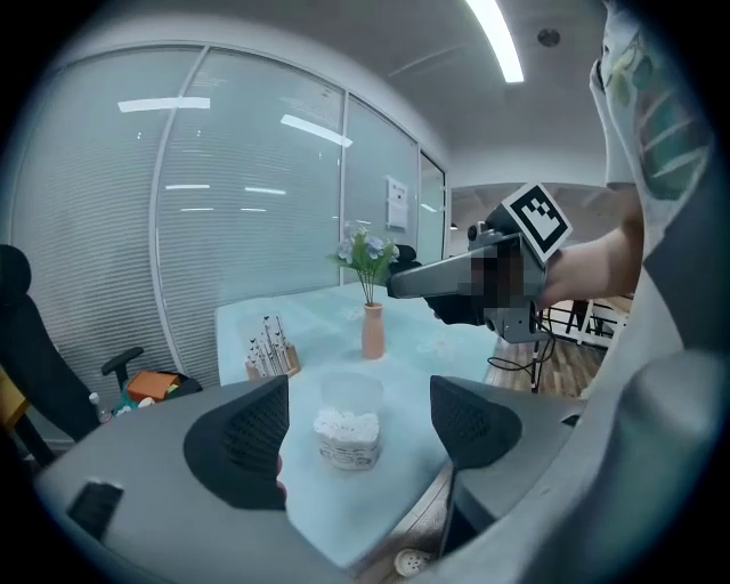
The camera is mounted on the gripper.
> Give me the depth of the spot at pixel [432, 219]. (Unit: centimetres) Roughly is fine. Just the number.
228
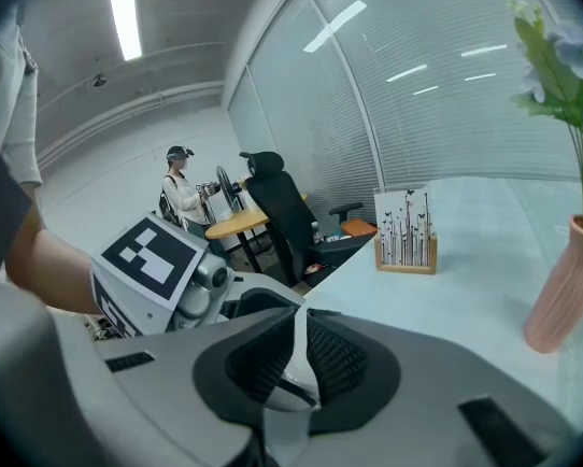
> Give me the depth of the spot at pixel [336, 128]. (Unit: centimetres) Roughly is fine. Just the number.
98
